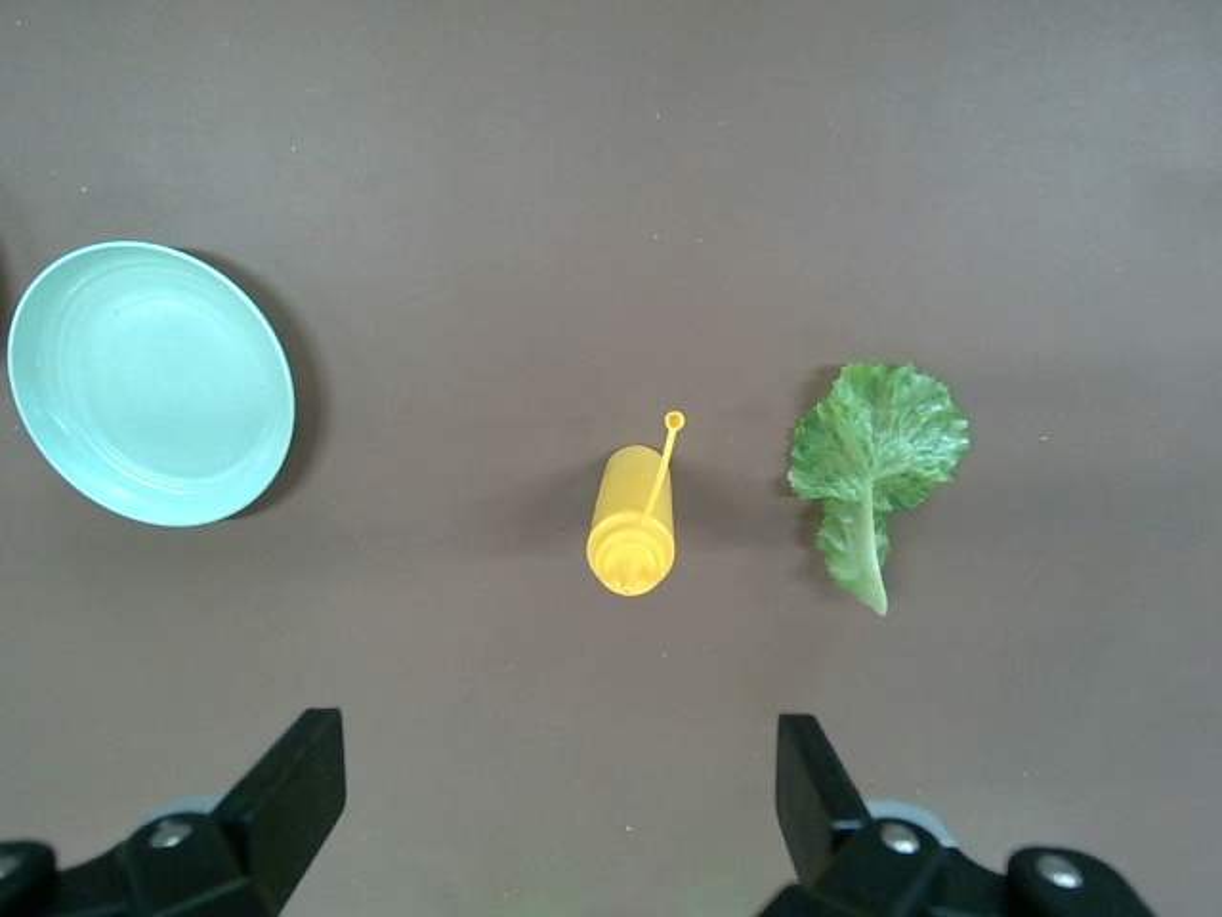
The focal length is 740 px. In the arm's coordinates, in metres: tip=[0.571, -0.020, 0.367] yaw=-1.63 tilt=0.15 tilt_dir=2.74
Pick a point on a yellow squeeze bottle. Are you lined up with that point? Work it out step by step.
Yellow squeeze bottle: at (631, 549)
Spot straight below the gripper: (621, 411)
Error right in the image ≈ 0.010 m
Error up in the image ≈ -0.044 m
Image right, in the arm's axes = (cos(yaw), sin(yaw)) = (cos(-1.63), sin(-1.63)) = (-0.059, -0.998)
Image up, in the arm's axes = (-sin(yaw), cos(yaw)) = (0.998, -0.059)
Move = error right × image right + error up × image up = 0.010 × (-0.059, -0.998) + (-0.044) × (0.998, -0.059) = (-0.045, -0.007) m
Target = tip + move = (0.571, -0.020) + (-0.045, -0.007) = (0.526, -0.027) m
Length of the move = √((-0.045)² + (-0.007)²) = 0.046 m
Lined up (within 0.02 m)? 0.046 ≥ 0.02, so no
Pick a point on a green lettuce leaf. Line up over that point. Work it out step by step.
Green lettuce leaf: at (884, 438)
Spot straight below the gripper: (621, 411)
Error right in the image ≈ 0.180 m
Error up in the image ≈ -0.015 m
Image right, in the arm's axes = (cos(yaw), sin(yaw)) = (cos(-1.63), sin(-1.63)) = (-0.059, -0.998)
Image up, in the arm's axes = (-sin(yaw), cos(yaw)) = (0.998, -0.059)
Move = error right × image right + error up × image up = 0.180 × (-0.059, -0.998) + (-0.015) × (0.998, -0.059) = (-0.026, -0.179) m
Target = tip + move = (0.571, -0.020) + (-0.026, -0.179) = (0.545, -0.199) m
Length of the move = √((-0.026)² + (-0.179)²) = 0.181 m
Already lined up (within 0.02 m)? 0.181 ≥ 0.02, so no
